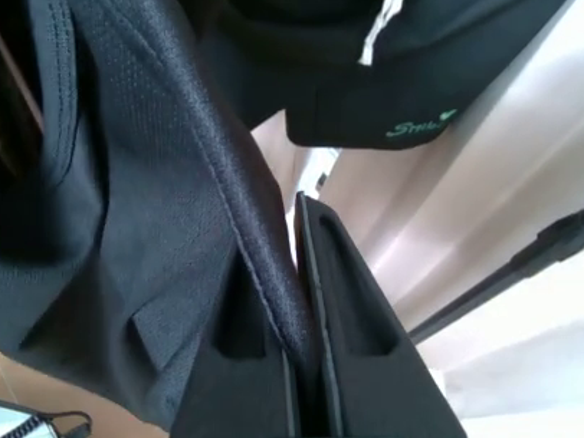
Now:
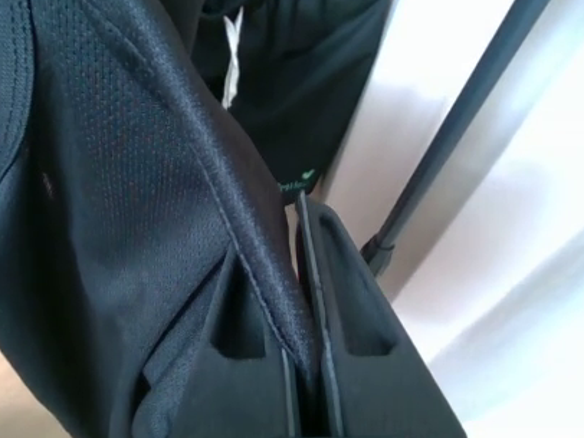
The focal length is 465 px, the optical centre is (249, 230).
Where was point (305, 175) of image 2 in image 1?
[443, 116]
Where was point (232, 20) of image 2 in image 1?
out of view
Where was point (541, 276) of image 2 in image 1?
out of view
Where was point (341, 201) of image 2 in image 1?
[478, 150]
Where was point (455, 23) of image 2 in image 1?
out of view
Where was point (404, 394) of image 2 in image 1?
on the gripper
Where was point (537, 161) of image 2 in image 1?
out of view
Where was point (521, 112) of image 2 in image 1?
out of view
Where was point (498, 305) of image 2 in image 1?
out of view
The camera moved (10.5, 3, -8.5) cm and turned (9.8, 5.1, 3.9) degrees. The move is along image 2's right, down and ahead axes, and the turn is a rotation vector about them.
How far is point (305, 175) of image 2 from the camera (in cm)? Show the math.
In image 1: (443, 116)
Lens distortion: small
With the camera's turn undone = (443, 116) rotated by (-9.8, -5.1, -3.9) degrees = (386, 189)
Shift in x = 386 − 305 = 81 px
Pixels from centre = 386 − 249 = 137 px
Depth = (focal length × move right − pixels from centre × move ahead) ÷ shift = (465 × 10.5 − 137 × (-8.5)) ÷ 81 = (4882.5 − (-1164.5)) ÷ 81 = 6047 ÷ 81 = 74.7 cm
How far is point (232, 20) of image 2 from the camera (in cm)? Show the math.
In image 1: out of view, so can't triangulate
Depth by eye ≈ 51.8 cm
